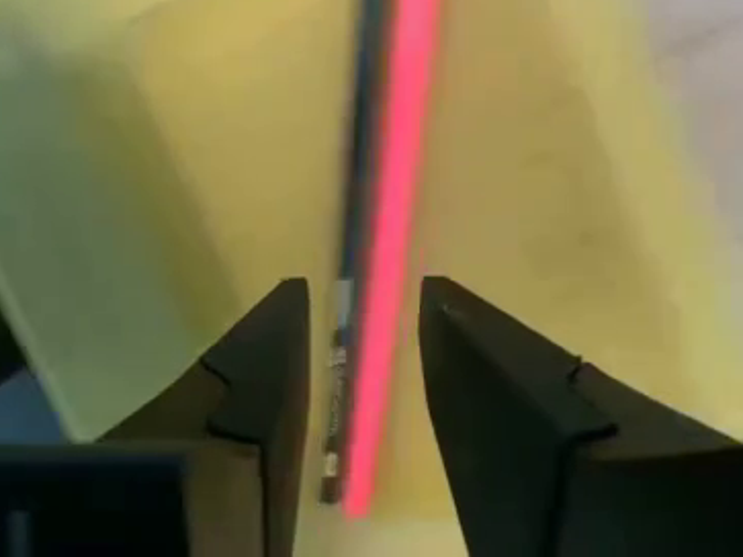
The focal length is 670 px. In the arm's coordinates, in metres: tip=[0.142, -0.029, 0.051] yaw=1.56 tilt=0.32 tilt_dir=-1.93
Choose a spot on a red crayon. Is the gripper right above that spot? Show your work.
Red crayon: pixel (394, 193)
Spot straight below the gripper: (415, 208)
Offset right in the image ≈ -0.006 m
Offset up in the image ≈ 0.004 m
Image right, in the arm's axes = (cos(yaw), sin(yaw)) = (cos(1.56), sin(1.56)) = (0.011, 1.000)
Image up, in the arm's axes = (-sin(yaw), cos(yaw)) = (-1.000, 0.011)
Move = offset right × image right + offset up × image up = -0.006 × (0.011, 1.000) + 0.004 × (-1.000, 0.011) = (-0.004, -0.006) m
New position = tip + move = (0.142, -0.029) + (-0.004, -0.006) = (0.138, -0.035) m
Distance to move = √((-0.004)² + (-0.006)²) = 0.007 m
Lined up (within 0.02 m)? 0.007 < 0.02, so yes
